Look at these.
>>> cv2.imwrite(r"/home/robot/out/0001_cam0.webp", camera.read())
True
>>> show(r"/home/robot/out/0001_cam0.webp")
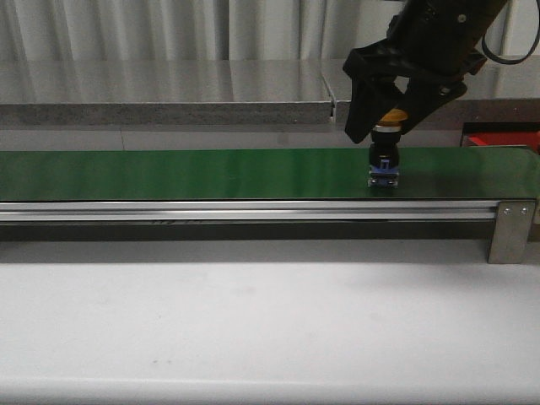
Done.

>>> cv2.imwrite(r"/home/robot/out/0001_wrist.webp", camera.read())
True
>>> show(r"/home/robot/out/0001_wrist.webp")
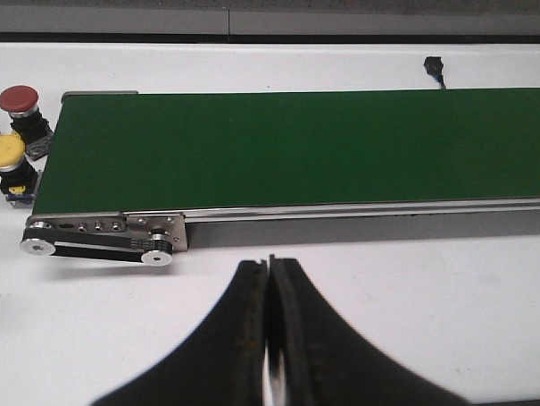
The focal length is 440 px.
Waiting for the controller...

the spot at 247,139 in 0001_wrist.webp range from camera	17.2 in
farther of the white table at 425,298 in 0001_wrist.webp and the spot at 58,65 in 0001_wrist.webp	the spot at 58,65 in 0001_wrist.webp
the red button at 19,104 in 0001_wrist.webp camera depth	17.3 in
